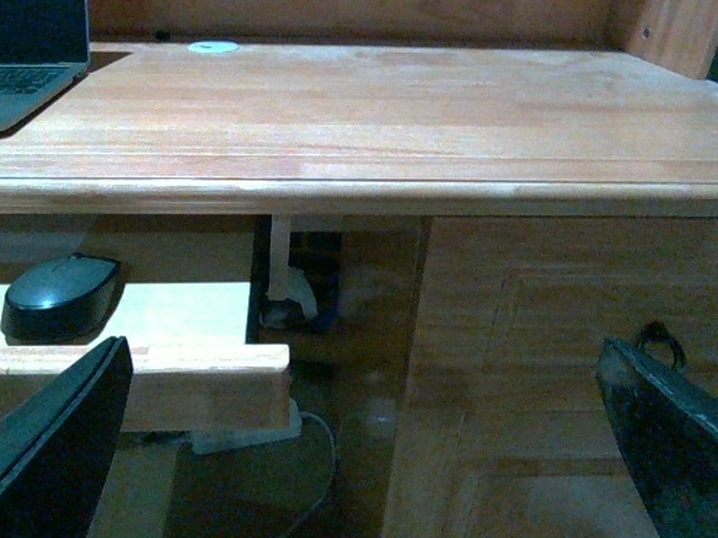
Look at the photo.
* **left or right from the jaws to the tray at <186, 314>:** left
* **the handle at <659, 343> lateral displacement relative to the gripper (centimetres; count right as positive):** +27
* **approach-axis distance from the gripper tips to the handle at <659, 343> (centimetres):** 27
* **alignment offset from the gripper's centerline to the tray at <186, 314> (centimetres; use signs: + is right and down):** [-8, +16]
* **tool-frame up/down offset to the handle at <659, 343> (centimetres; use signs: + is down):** +23
